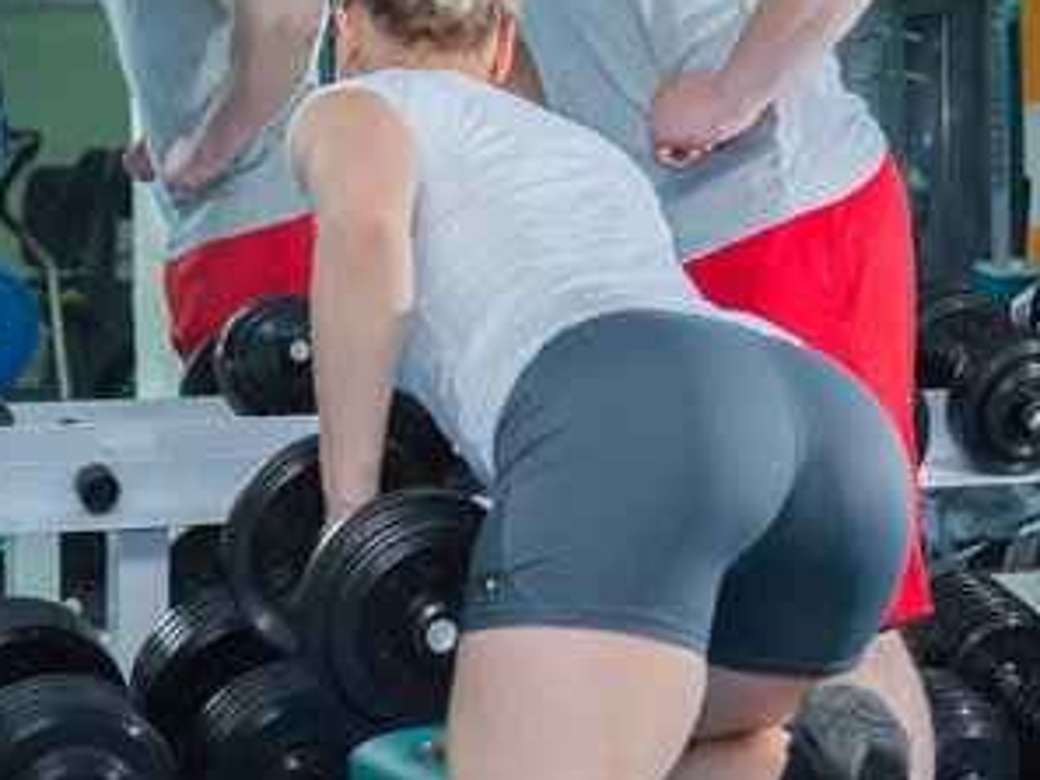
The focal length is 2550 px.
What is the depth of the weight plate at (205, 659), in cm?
277.1
